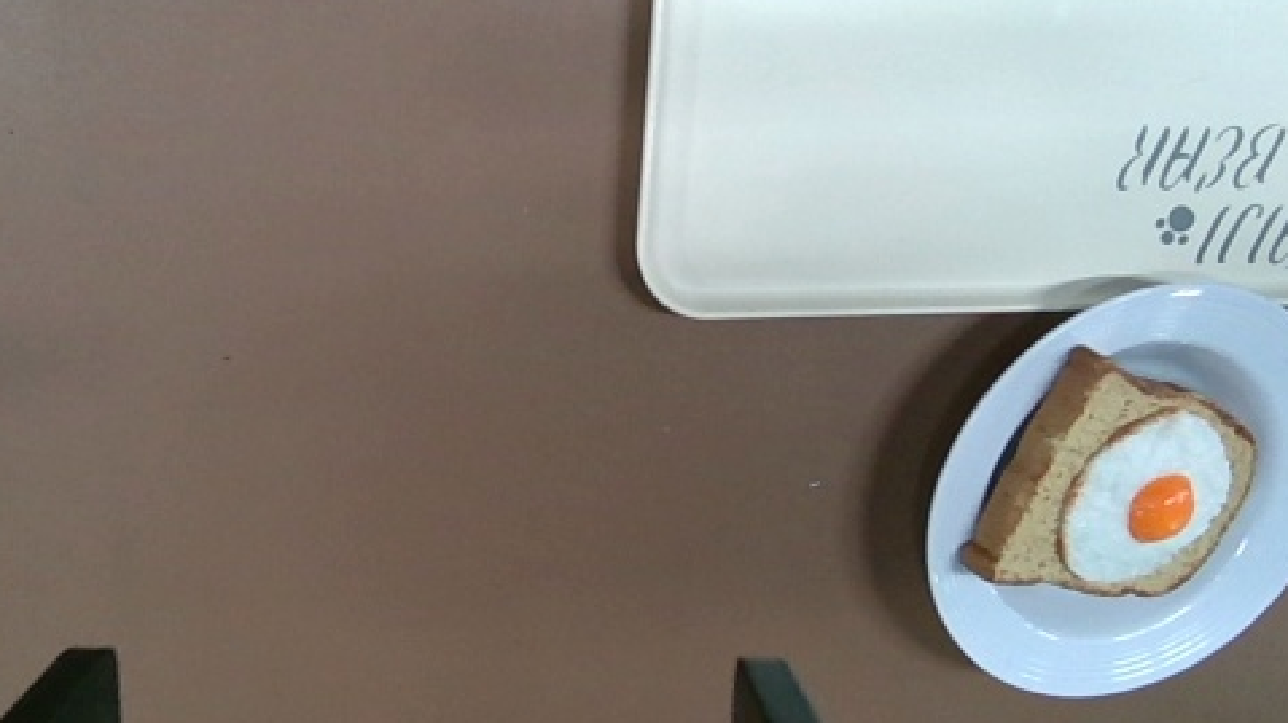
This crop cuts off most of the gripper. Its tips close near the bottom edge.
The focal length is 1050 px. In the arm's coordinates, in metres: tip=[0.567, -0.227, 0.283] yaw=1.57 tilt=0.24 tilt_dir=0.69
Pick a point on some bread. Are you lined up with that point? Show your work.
Bread: pixel (1098, 401)
Spot straight below the gripper: (363, 284)
Gap right in the image ≈ 0.318 m
Gap up in the image ≈ -0.061 m
Image right, in the arm's axes = (cos(yaw), sin(yaw)) = (cos(1.57), sin(1.57)) = (0.001, 1.000)
Image up, in the arm's axes = (-sin(yaw), cos(yaw)) = (-1.000, 0.001)
Move = gap right × image right + gap up × image up = 0.318 × (0.001, 1.000) + (-0.061) × (-1.000, 0.001) = (0.061, 0.318) m
Target = tip + move = (0.567, -0.227) + (0.061, 0.318) = (0.628, 0.091) m
Distance to move = √(0.061² + 0.318²) = 0.324 m
Lined up (within 0.02 m)? 0.324 ≥ 0.02, so no
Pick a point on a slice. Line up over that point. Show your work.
Slice: pixel (1122, 487)
Spot straight below the gripper: (363, 284)
Gap right in the image ≈ 0.341 m
Gap up in the image ≈ -0.106 m
Image right, in the arm's axes = (cos(yaw), sin(yaw)) = (cos(1.57), sin(1.57)) = (0.001, 1.000)
Image up, in the arm's axes = (-sin(yaw), cos(yaw)) = (-1.000, 0.001)
Move = gap right × image right + gap up × image up = 0.341 × (0.001, 1.000) + (-0.106) × (-1.000, 0.001) = (0.106, 0.341) m
Target = tip + move = (0.567, -0.227) + (0.106, 0.341) = (0.673, 0.114) m
Distance to move = √(0.106² + 0.341²) = 0.357 m
Lined up before the move (within 0.02 m)? 0.357 ≥ 0.02, so no
